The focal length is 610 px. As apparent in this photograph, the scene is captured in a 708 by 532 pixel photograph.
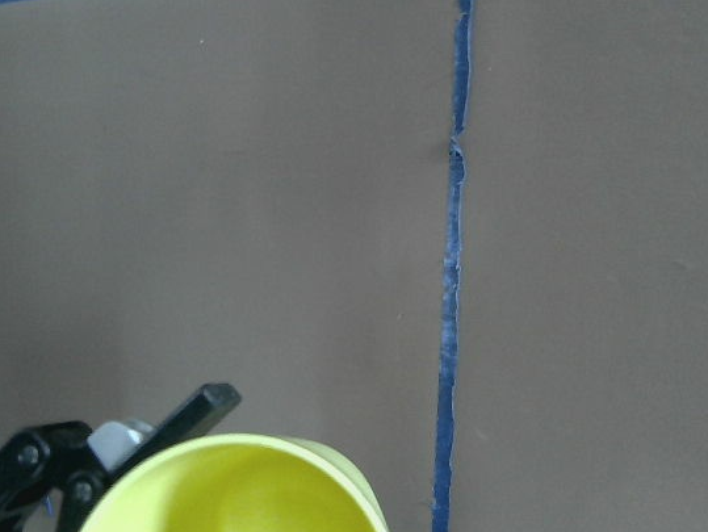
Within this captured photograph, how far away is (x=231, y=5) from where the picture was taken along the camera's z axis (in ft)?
1.184

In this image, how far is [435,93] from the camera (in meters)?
0.319

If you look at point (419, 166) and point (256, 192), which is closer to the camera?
point (419, 166)

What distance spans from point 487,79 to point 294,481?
21.3 cm

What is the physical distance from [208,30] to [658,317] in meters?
0.300

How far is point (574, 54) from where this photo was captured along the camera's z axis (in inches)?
11.41

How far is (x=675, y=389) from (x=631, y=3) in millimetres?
181

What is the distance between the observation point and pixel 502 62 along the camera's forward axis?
0.304m

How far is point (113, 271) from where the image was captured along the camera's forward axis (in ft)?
1.414

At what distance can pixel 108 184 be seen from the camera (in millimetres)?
422

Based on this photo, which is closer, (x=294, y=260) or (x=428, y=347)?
(x=428, y=347)

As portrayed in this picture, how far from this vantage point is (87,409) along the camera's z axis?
18.17 inches

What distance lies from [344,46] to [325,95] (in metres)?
0.029

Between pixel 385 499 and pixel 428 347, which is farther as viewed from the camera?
pixel 385 499

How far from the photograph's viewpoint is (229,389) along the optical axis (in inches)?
7.50

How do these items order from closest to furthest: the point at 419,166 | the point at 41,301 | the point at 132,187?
the point at 419,166, the point at 132,187, the point at 41,301

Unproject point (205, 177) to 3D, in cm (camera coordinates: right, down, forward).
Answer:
(-9.6, -5.7, 38.7)

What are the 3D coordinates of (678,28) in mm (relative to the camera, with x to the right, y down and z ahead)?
(144, -106, 272)

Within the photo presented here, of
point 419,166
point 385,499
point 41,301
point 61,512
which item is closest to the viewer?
point 61,512

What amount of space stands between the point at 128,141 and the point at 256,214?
0.373ft

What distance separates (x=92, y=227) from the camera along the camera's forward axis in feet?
1.423

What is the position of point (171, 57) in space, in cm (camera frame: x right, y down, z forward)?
(-11.8, -13.5, 38.4)

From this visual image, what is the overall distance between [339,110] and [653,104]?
0.159 meters
